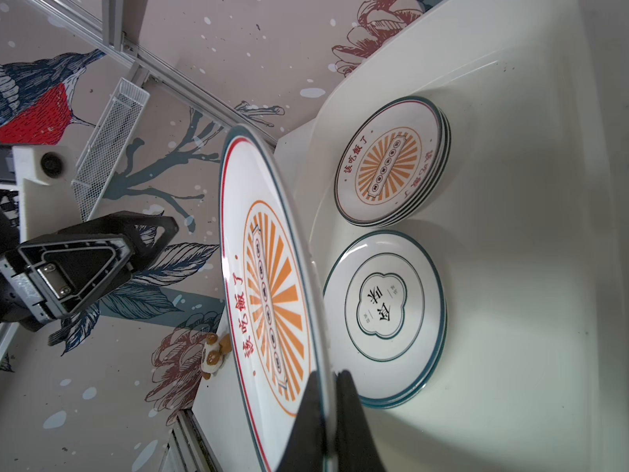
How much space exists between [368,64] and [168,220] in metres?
0.326

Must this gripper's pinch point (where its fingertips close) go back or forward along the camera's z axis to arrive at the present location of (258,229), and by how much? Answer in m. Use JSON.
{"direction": "forward", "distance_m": 0.062}

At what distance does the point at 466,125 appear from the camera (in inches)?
12.17

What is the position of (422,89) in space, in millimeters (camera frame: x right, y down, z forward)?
(153, -193, 362)

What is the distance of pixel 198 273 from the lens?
2.425 feet

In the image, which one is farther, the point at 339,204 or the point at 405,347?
the point at 339,204

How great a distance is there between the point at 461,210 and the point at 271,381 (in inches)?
9.67

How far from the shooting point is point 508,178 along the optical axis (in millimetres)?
253

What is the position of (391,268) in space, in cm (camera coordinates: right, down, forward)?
(9.4, 3.6, 31.7)

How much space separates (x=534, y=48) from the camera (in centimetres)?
27.3

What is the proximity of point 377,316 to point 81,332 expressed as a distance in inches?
25.68

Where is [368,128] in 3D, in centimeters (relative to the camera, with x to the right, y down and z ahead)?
(8.7, -15.9, 41.3)

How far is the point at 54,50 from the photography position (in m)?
0.576

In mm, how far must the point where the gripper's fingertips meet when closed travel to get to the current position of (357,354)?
246

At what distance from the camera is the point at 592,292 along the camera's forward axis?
183 millimetres

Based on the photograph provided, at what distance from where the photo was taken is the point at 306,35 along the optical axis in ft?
1.576

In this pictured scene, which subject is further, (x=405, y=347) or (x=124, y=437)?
(x=124, y=437)

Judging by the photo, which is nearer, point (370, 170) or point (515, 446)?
point (515, 446)

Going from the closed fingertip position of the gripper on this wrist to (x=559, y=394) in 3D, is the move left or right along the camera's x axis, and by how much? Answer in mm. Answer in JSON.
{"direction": "right", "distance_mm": 172}

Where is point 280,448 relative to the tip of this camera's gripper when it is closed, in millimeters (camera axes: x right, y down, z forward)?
(-23, 65, 59)

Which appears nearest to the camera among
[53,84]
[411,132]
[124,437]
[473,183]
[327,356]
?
[327,356]

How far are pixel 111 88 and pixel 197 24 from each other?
0.261 meters

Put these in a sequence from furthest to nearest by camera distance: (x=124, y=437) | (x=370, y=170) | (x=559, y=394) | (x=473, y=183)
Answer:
(x=124, y=437), (x=370, y=170), (x=473, y=183), (x=559, y=394)

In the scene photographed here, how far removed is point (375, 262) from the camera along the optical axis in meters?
0.340

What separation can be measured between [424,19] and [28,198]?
1.422 ft

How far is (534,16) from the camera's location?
24.4 centimetres

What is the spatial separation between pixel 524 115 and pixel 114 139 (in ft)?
2.421
